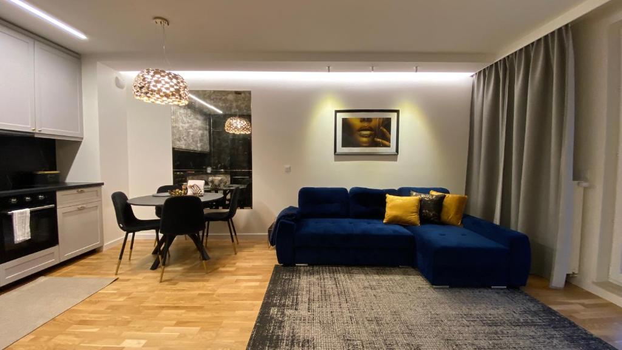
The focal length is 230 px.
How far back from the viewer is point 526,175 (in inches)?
102

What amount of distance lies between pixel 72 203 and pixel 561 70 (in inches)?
225

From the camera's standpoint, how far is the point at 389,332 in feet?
5.69

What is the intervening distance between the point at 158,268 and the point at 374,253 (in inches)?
104

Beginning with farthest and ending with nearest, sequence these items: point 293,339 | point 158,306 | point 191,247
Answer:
1. point 191,247
2. point 158,306
3. point 293,339

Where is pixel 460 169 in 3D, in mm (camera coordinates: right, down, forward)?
(2450, -95, 3775)

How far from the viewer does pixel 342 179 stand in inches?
150

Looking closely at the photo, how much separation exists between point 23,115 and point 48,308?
2164mm

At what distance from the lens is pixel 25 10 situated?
2.27 m

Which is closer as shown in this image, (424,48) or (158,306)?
(158,306)

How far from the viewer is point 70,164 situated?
328 cm

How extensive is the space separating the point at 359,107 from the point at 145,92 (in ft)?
9.36

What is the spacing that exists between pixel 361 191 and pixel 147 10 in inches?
128

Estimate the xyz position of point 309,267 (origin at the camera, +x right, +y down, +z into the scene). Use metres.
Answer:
(-0.02, 1.13, 2.81)

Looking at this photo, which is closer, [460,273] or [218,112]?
[460,273]

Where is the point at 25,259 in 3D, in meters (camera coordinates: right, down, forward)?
(-3.01, 0.88, 2.42)

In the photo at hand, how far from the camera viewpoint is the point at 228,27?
8.42 feet

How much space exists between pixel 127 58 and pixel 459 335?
15.7 feet

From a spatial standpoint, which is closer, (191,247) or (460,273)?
(460,273)

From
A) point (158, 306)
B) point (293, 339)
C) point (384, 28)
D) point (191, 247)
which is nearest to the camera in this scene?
point (293, 339)

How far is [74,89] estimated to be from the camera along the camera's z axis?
10.4ft

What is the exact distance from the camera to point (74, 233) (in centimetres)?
290

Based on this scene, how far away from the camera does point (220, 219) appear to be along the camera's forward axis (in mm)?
3281
